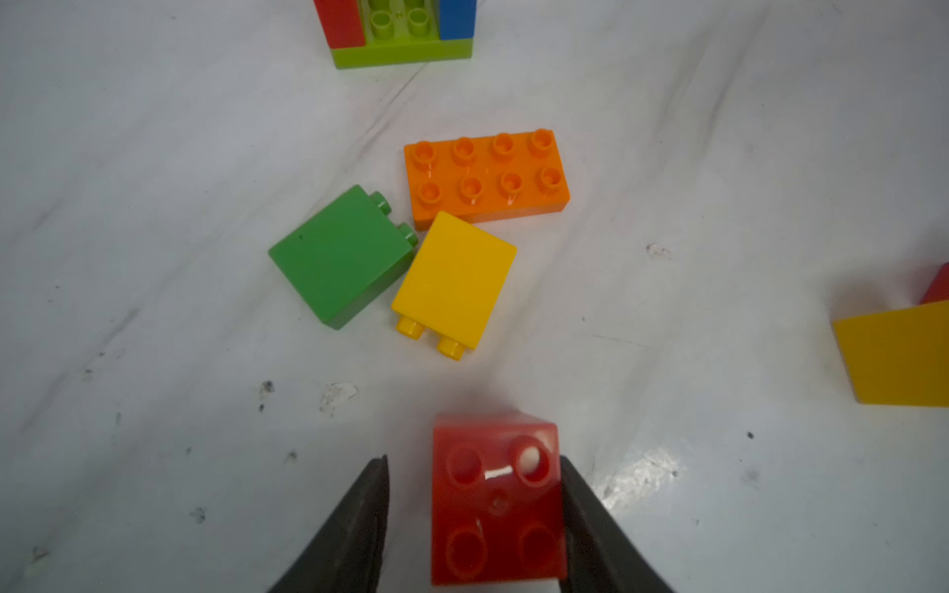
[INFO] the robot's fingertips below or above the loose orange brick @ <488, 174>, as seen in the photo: Below
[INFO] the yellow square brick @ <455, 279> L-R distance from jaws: Left 0.5 cm
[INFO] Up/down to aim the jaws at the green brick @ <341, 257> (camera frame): Up
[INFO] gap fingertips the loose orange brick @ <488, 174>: 10.0 cm
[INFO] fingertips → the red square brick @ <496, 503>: 1.7 cm
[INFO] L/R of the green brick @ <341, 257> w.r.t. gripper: Left
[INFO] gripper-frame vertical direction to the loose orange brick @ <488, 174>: Up
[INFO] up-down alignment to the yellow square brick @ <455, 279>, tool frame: Up 3.9 cm
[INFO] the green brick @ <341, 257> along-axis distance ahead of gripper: 4.3 cm
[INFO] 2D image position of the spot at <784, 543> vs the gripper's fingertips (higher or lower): Lower
